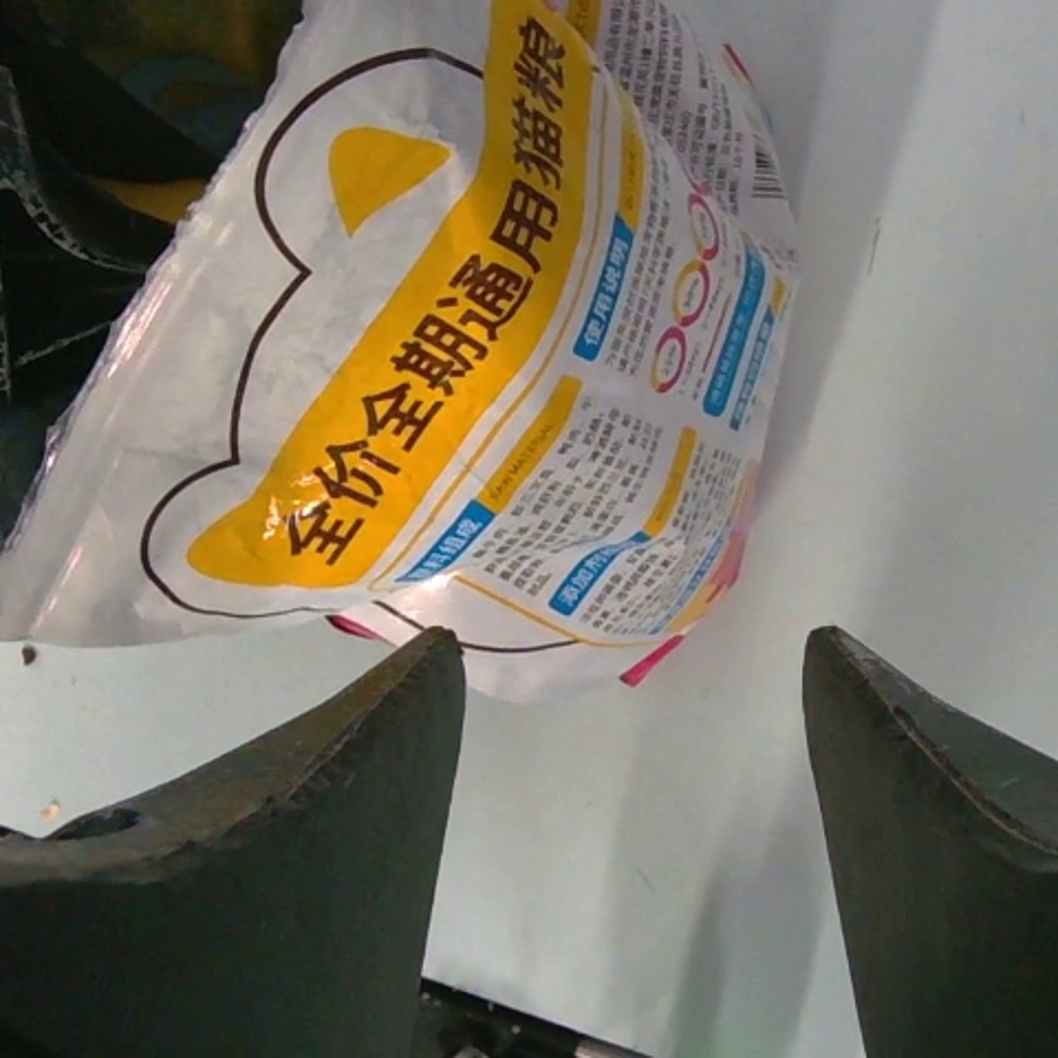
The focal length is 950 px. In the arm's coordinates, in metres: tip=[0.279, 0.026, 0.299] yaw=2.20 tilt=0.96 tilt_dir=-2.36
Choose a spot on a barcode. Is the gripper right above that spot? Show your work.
Barcode: pixel (765, 159)
Where the gripper would land: (775, 604)
Offset right in the picture ≈ 0.010 m
Offset up in the picture ≈ 0.150 m
Picture right, in the arm's axes = (cos(yaw), sin(yaw)) = (cos(2.20), sin(2.20)) = (-0.589, 0.808)
Picture up, in the arm's axes = (-sin(yaw), cos(yaw)) = (-0.808, -0.589)
Move = offset right * picture right + offset up * picture up = 0.010 * (-0.589, 0.808) + 0.150 * (-0.808, -0.589) = (-0.127, -0.080) m
Goal = tip + move = (0.279, 0.026) + (-0.127, -0.080) = (0.152, -0.054) m
Distance to move = sqrt((-0.127)^2 + (-0.080)^2) = 0.150 m
Lined up (within 0.02 m)? 0.150 >= 0.02, so no
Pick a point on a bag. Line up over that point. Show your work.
Bag: pixel (415, 424)
Where the gripper would land: (775, 604)
Offset right in the picture ≈ -0.059 m
Offset up in the picture ≈ 0.045 m
Picture right, in the arm's axes = (cos(yaw), sin(yaw)) = (cos(2.20), sin(2.20)) = (-0.589, 0.808)
Picture up, in the arm's axes = (-sin(yaw), cos(yaw)) = (-0.808, -0.589)
Move = offset right * picture right + offset up * picture up = -0.059 * (-0.589, 0.808) + 0.045 * (-0.808, -0.589) = (-0.002, -0.074) m
Goal = tip + move = (0.279, 0.026) + (-0.002, -0.074) = (0.277, -0.048) m
Distance to move = sqrt((-0.002)^2 + (-0.074)^2) = 0.074 m
Already lined up (within 0.02 m)? 0.074 >= 0.02, so no
